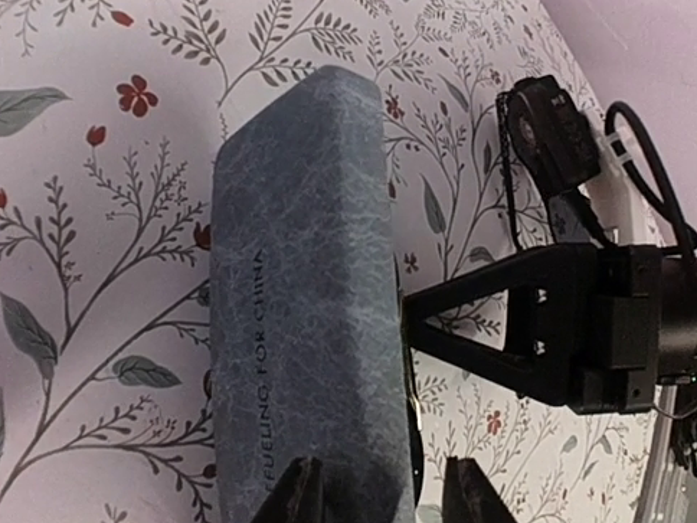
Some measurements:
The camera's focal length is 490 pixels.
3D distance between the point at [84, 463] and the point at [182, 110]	5.2 in
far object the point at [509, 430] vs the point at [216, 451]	The point at [509, 430]
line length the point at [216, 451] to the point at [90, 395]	1.7 in
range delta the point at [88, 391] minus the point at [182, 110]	-1.6 in
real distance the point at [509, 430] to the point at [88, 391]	8.7 in
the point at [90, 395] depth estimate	5.4 in
